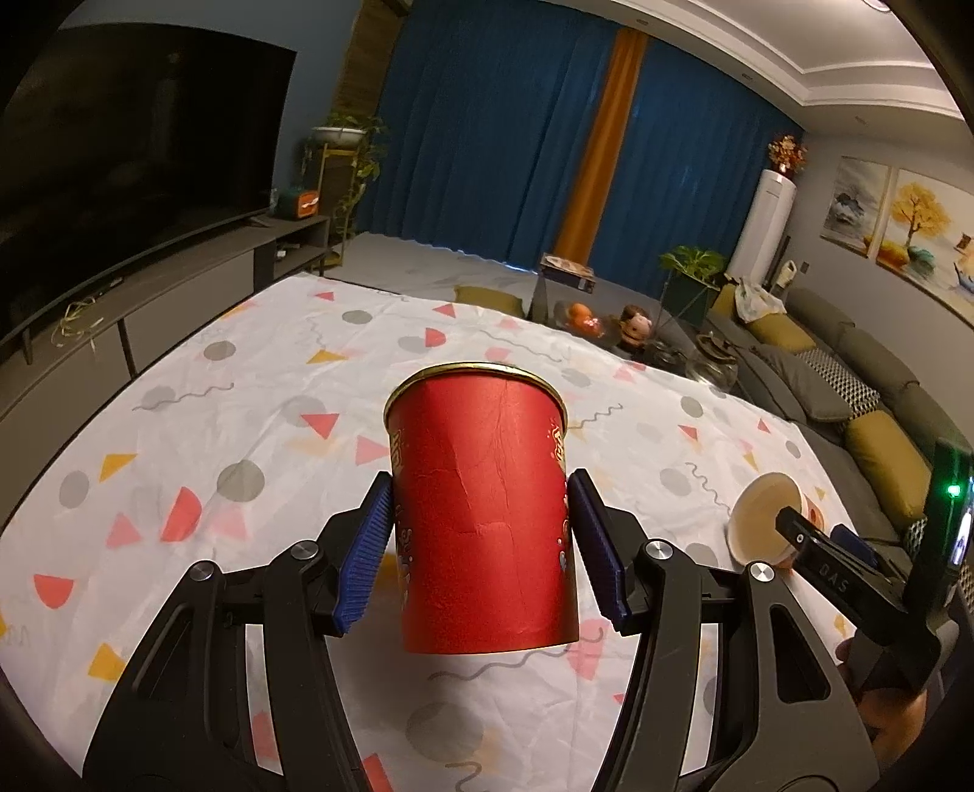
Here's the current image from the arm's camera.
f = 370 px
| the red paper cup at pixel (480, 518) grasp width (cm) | 5.1 |
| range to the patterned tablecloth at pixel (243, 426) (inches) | 8.0 |
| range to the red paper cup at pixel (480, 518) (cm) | 8.8 |
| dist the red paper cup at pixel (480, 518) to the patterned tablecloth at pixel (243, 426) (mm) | 194 |
